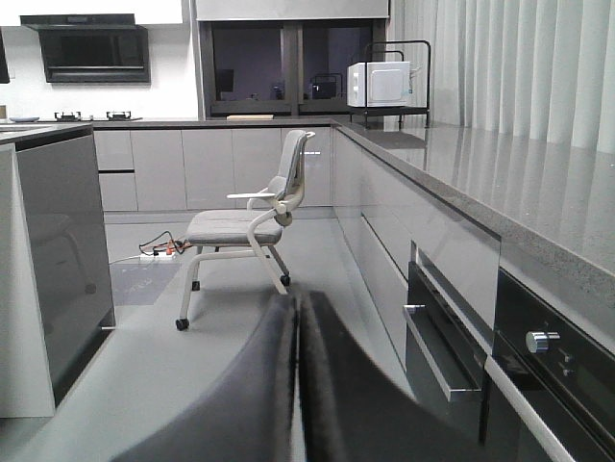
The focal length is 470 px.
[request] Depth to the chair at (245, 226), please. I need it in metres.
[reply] 2.24 metres
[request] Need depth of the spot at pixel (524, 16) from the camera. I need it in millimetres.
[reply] 2015 millimetres
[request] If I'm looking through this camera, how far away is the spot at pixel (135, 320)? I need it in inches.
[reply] 89 inches
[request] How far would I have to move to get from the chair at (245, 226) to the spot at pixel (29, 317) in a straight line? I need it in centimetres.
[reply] 97 centimetres
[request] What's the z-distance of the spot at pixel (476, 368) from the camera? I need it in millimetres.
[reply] 977 millimetres
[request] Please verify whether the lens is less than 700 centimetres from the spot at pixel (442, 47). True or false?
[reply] true
